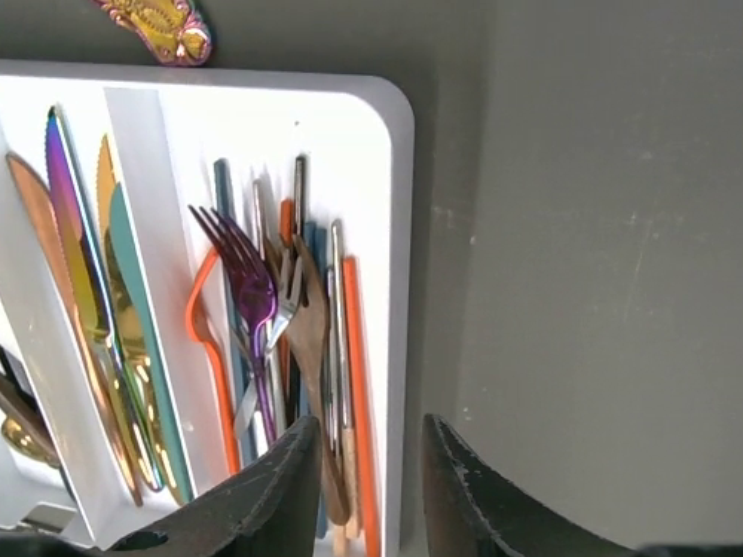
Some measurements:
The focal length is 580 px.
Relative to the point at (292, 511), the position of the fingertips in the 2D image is higher.
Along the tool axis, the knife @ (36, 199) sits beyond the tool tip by 138 millimeters.
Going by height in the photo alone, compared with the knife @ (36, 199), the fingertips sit lower.
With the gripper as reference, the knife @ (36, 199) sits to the left.
